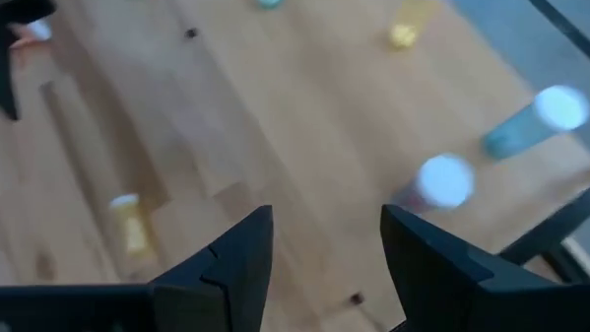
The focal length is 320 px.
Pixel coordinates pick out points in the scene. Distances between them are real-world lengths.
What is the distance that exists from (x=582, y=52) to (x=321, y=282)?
1.762 metres

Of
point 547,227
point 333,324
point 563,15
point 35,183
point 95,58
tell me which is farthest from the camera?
point 563,15

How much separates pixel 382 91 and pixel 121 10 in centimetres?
40.9

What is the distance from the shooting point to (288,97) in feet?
0.806

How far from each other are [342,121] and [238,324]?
0.625 feet

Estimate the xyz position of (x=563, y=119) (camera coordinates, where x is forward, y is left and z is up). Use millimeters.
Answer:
(170, -147, 25)

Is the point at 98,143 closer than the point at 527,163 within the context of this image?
No

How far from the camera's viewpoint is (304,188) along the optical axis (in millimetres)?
225

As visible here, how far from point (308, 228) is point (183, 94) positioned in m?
0.233

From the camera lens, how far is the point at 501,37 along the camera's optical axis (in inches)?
55.95

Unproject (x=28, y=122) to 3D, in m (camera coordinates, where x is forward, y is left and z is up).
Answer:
(0.406, 0.337, 0.055)

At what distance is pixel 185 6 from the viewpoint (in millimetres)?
452

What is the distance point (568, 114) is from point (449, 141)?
75 millimetres

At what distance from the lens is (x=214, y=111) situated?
0.405 meters

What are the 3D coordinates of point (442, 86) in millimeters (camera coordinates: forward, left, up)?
(249, -117, 63)

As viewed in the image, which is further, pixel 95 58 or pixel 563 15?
pixel 563 15

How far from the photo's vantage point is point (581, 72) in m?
1.363

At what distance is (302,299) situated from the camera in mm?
342

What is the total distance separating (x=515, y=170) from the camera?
0.740ft

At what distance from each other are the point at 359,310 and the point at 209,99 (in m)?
0.307

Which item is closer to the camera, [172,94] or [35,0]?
[35,0]

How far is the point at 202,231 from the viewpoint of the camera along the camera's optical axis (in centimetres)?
36.4

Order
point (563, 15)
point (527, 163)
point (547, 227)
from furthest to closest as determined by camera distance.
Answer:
point (563, 15) > point (527, 163) > point (547, 227)
